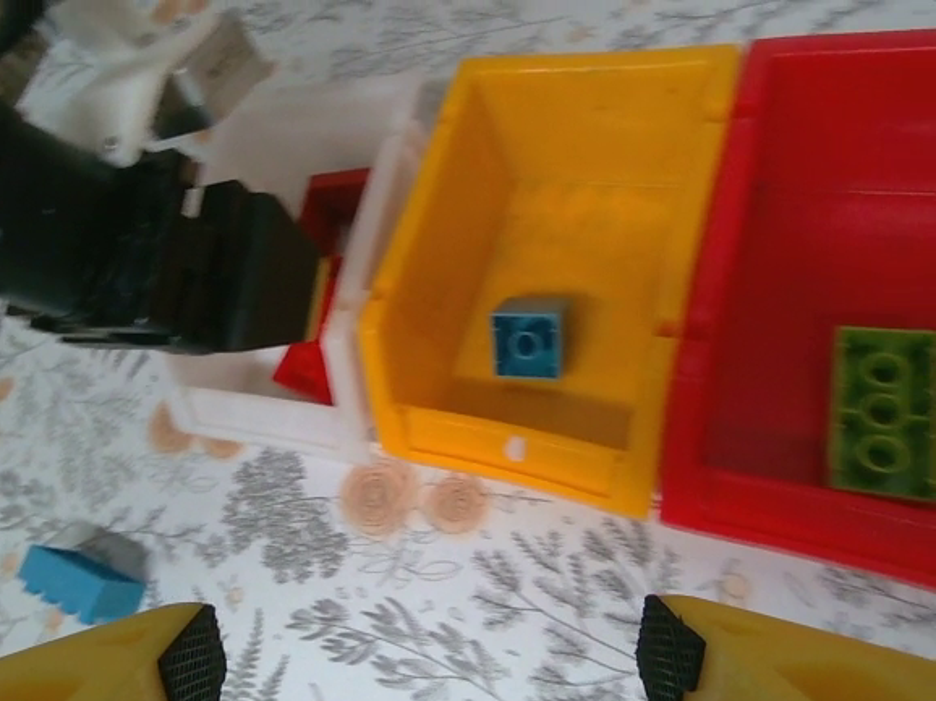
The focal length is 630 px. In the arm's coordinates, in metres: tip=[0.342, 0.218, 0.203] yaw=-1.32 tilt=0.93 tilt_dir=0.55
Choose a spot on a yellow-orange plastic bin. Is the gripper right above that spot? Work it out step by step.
Yellow-orange plastic bin: pixel (564, 185)
Where the gripper would land: (601, 657)
Error right in the image ≈ 0.012 m, ignoring height (the point only appears left of the landing spot because of the viewpoint)
Error up in the image ≈ 0.229 m
Image right, in the arm's axes = (cos(yaw), sin(yaw)) = (cos(-1.32), sin(-1.32)) = (0.248, -0.969)
Image up, in the arm's axes = (-sin(yaw), cos(yaw)) = (0.969, 0.248)
Move = error right × image right + error up × image up = 0.012 × (0.248, -0.969) + 0.229 × (0.969, 0.248) = (0.225, 0.045) m
Goal = tip + move = (0.342, 0.218) + (0.225, 0.045) = (0.567, 0.263) m
Distance to move = √(0.225² + 0.045²) = 0.229 m
Lined up (within 0.02 m)? 0.229 ≥ 0.02, so no
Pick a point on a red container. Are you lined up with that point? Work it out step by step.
Red container: pixel (818, 243)
Where the gripper would land: (601, 657)
Error right in the image ≈ 0.116 m
Error up in the image ≈ 0.162 m
Image right, in the arm's axes = (cos(yaw), sin(yaw)) = (cos(-1.32), sin(-1.32)) = (0.248, -0.969)
Image up, in the arm's axes = (-sin(yaw), cos(yaw)) = (0.969, 0.248)
Move = error right × image right + error up × image up = 0.116 × (0.248, -0.969) + 0.162 × (0.969, 0.248) = (0.186, -0.072) m
Goal = tip + move = (0.342, 0.218) + (0.186, -0.072) = (0.528, 0.146) m
Distance to move = √(0.186² + (-0.072)²) = 0.199 m
Lined up (within 0.02 m)? 0.199 ≥ 0.02, so no
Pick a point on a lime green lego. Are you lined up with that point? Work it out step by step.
Lime green lego: pixel (883, 413)
Where the gripper would land: (601, 657)
Error right in the image ≈ 0.114 m
Error up in the image ≈ 0.077 m
Image right, in the arm's axes = (cos(yaw), sin(yaw)) = (cos(-1.32), sin(-1.32)) = (0.248, -0.969)
Image up, in the arm's axes = (-sin(yaw), cos(yaw)) = (0.969, 0.248)
Move = error right × image right + error up × image up = 0.114 × (0.248, -0.969) + 0.077 × (0.969, 0.248) = (0.103, -0.091) m
Goal = tip + move = (0.342, 0.218) + (0.103, -0.091) = (0.445, 0.127) m
Distance to move = √(0.103² + (-0.091)²) = 0.137 m
Lined up (within 0.02 m)? 0.137 ≥ 0.02, so no
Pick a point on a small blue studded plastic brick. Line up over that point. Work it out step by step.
Small blue studded plastic brick: pixel (527, 322)
Where the gripper would land: (601, 657)
Error right in the image ≈ -0.012 m
Error up in the image ≈ 0.140 m
Image right, in the arm's axes = (cos(yaw), sin(yaw)) = (cos(-1.32), sin(-1.32)) = (0.248, -0.969)
Image up, in the arm's axes = (-sin(yaw), cos(yaw)) = (0.969, 0.248)
Move = error right × image right + error up × image up = -0.012 × (0.248, -0.969) + 0.140 × (0.969, 0.248) = (0.133, 0.046) m
Goal = tip + move = (0.342, 0.218) + (0.133, 0.046) = (0.475, 0.264) m
Distance to move = √(0.133² + 0.046²) = 0.141 m
Lined up to begin with (within 0.02 m)? 0.141 ≥ 0.02, so no
